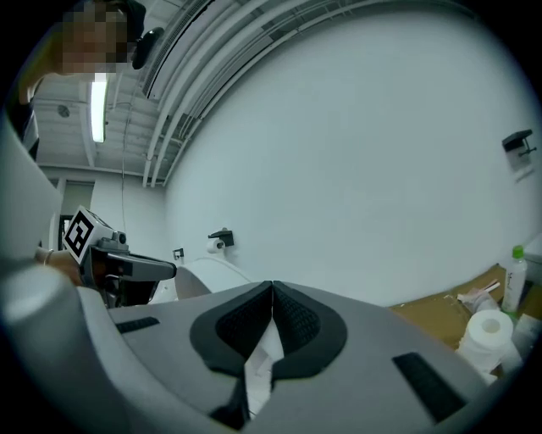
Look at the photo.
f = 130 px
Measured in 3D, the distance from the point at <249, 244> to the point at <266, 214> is 0.207 m.
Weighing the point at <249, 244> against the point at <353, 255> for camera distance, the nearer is the point at <353, 255>.
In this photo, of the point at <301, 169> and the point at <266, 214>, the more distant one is the point at <266, 214>.
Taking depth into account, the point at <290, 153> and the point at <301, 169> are 0.105 m apart.
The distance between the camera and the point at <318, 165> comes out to 0.491 m.
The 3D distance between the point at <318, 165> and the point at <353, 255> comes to 0.377 m.
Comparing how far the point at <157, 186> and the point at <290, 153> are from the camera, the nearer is the point at <290, 153>.
